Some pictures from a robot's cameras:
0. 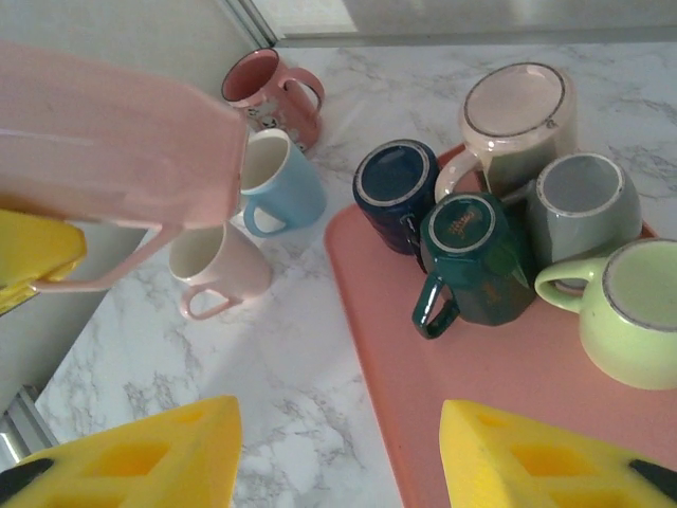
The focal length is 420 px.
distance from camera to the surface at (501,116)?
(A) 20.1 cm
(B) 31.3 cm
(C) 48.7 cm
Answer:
B
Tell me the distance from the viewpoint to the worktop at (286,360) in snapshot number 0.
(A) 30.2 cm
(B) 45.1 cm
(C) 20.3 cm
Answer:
B
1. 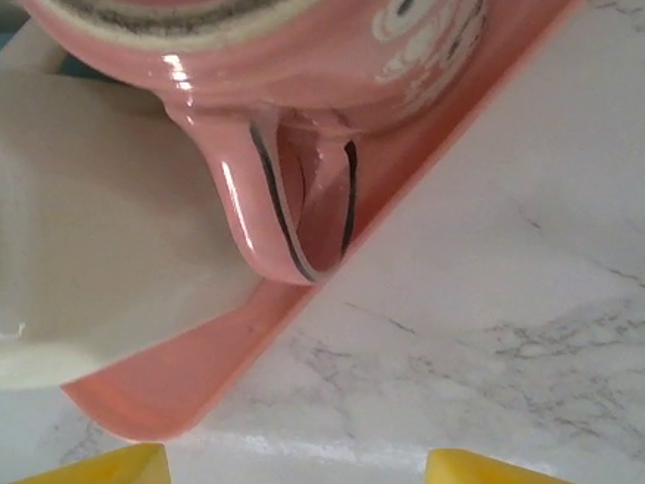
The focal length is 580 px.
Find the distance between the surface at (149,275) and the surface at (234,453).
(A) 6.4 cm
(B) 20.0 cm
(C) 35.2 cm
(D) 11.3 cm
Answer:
D
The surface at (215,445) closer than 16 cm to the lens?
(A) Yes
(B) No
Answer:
B
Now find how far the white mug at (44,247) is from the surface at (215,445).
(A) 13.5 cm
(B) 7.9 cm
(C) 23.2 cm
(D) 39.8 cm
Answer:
A
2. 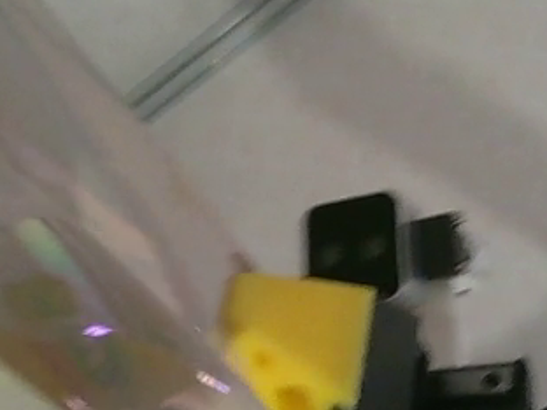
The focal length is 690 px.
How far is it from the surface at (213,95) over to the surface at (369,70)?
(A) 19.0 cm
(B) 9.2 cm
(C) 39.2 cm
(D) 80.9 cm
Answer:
A
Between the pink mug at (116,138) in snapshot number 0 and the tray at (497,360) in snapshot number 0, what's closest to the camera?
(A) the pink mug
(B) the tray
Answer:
A
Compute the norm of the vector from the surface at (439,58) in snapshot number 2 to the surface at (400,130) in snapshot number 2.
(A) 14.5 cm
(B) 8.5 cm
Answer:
B
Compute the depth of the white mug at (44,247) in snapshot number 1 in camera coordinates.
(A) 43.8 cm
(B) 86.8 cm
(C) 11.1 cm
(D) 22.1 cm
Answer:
C
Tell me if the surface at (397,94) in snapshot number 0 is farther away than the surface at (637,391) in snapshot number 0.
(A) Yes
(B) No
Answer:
A
